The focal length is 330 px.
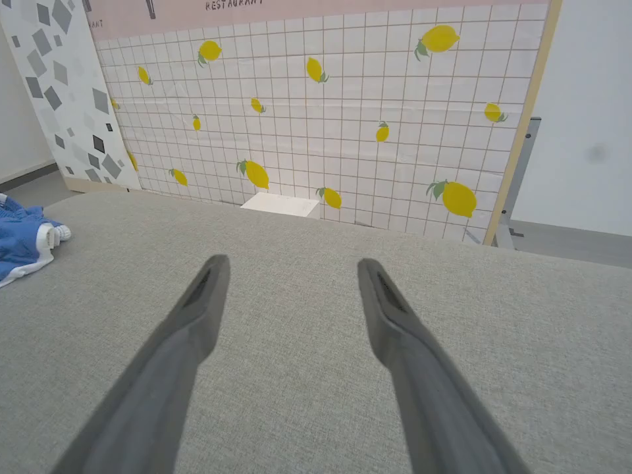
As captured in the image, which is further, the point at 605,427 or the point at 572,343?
the point at 572,343

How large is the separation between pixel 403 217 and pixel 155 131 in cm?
88.0

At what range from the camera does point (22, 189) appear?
155.1 centimetres

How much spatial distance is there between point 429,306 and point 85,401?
29.1cm

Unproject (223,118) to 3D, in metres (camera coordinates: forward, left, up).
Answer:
(0.972, 0.283, 0.364)

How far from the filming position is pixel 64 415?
214mm

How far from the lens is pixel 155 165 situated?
3.870 feet

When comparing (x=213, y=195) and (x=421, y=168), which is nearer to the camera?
(x=421, y=168)

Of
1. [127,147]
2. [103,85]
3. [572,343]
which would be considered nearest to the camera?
[572,343]

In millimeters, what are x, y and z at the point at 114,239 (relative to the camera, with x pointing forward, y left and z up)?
(407, 268, -4)

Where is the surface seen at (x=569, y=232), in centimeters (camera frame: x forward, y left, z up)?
(98.9, -71.8, 1.5)

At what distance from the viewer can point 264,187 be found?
3.448ft

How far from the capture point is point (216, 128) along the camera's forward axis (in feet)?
3.274

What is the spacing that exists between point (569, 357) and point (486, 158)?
0.628 m

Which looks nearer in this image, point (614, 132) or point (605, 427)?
point (605, 427)

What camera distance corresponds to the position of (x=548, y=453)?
201mm

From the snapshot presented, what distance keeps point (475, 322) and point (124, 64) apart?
121.9 cm

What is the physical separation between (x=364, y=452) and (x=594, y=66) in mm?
986

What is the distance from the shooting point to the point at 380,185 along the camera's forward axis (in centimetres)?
91.3

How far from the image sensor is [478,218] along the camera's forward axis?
0.867 metres

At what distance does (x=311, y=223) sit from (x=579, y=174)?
0.837m

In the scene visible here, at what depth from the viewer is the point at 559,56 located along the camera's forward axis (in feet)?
2.595

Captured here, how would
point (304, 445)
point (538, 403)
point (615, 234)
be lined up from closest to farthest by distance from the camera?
point (304, 445) → point (538, 403) → point (615, 234)
